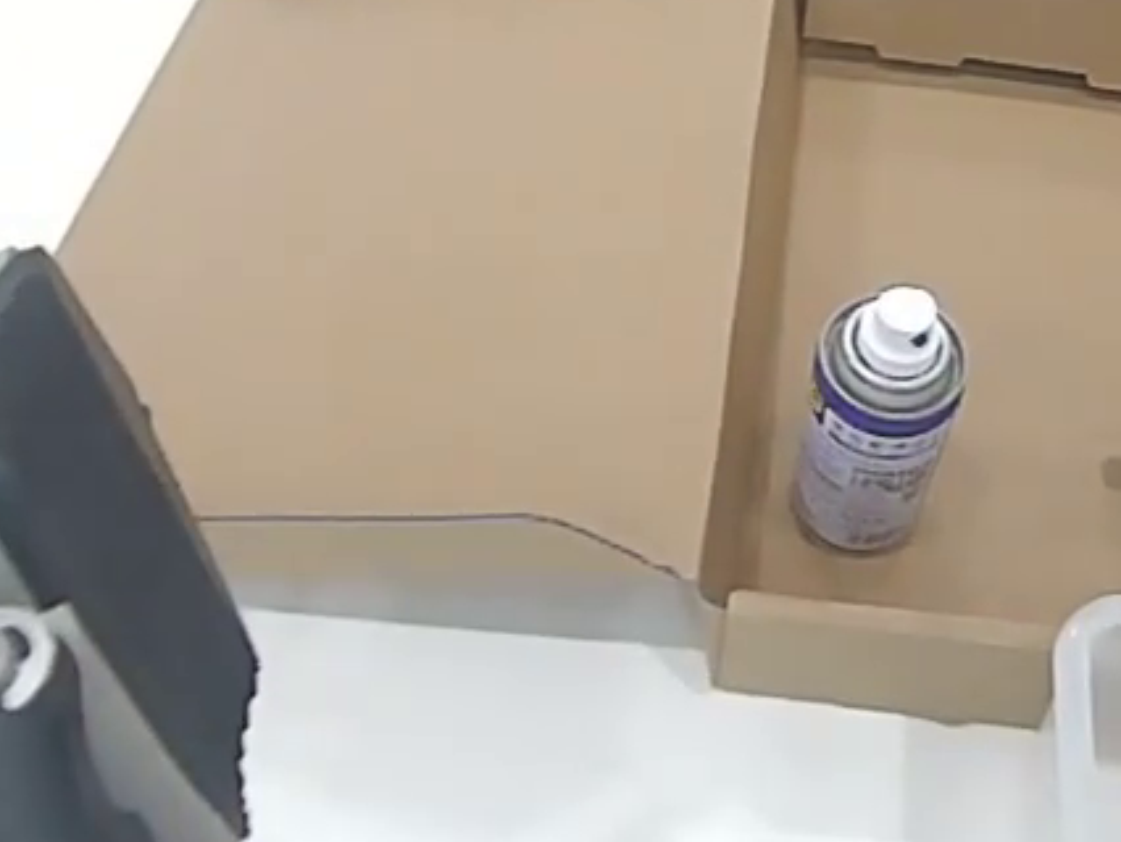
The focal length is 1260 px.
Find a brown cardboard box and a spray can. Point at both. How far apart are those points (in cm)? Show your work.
Brown cardboard box: at (472, 238), depth ≈ 44.9 cm
Spray can: at (882, 401), depth ≈ 35.5 cm
Gap across the image ≈ 14.3 cm
Depth gap = 44.9 − 35.5 = 9.4 cm
Total distance = √(gap across the image² + depth gap²) = √(14.3² + 9.4²) = 17.1 cm
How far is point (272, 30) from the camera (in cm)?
55.4
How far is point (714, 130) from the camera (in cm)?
46.0
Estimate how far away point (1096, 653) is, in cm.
32.1
